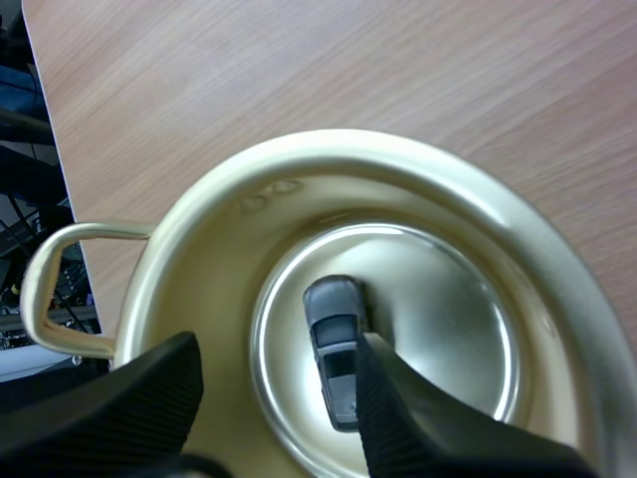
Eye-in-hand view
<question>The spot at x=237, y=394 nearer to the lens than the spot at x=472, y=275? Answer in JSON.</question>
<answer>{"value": false}</answer>
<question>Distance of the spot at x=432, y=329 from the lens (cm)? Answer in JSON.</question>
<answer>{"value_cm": 17}</answer>
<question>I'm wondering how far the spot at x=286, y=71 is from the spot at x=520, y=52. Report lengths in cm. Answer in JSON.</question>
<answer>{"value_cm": 11}</answer>
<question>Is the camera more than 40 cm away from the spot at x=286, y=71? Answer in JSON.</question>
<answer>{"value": false}</answer>
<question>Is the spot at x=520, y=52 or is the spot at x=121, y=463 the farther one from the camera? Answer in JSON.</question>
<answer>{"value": "spot at x=520, y=52"}</answer>
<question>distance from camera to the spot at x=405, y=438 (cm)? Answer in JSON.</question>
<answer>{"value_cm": 7}</answer>
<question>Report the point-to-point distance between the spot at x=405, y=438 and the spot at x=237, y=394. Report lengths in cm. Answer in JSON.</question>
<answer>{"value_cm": 14}</answer>
